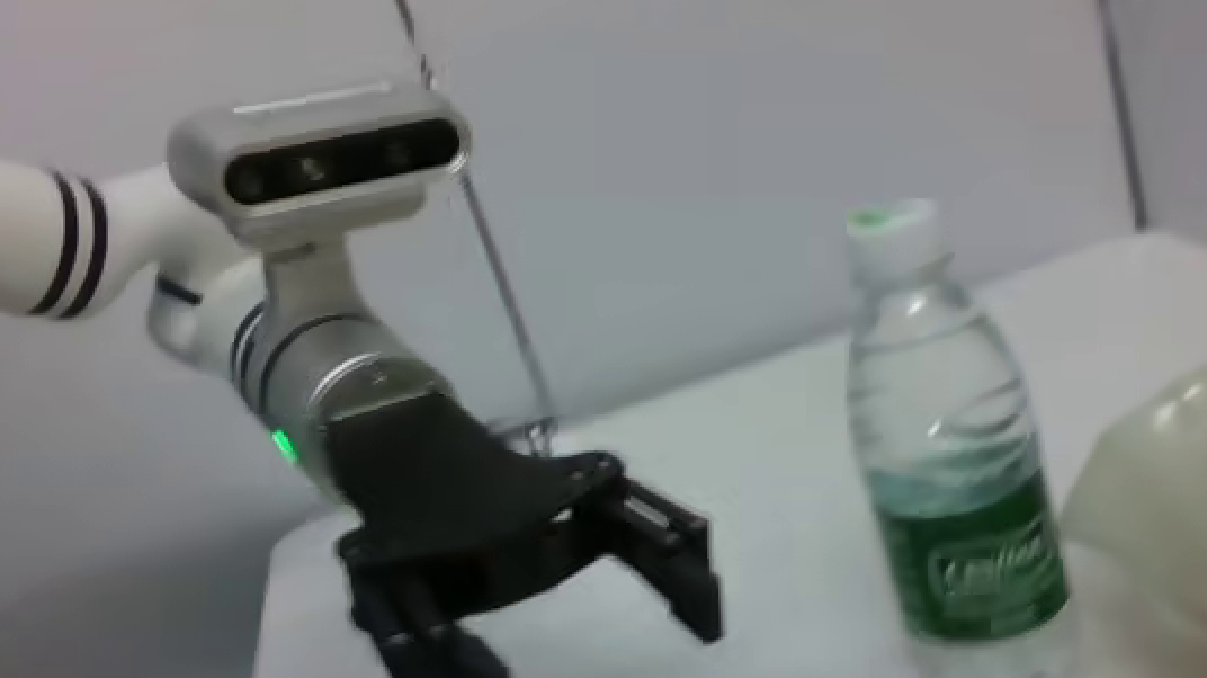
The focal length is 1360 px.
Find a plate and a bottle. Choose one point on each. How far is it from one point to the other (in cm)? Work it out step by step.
Plate: at (1178, 543), depth ≈ 49.9 cm
Bottle: at (964, 485), depth ≈ 44.6 cm
Offset in the image plane ≈ 9.3 cm
Depth offset = 49.9 − 44.6 = 5.3 cm
Total distance = √(offset in the image plane² + depth offset²) = √(9.3² + 5.3²) = 10.7 cm
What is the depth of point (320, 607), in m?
0.735
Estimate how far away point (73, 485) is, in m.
0.846
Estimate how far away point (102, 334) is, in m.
0.819
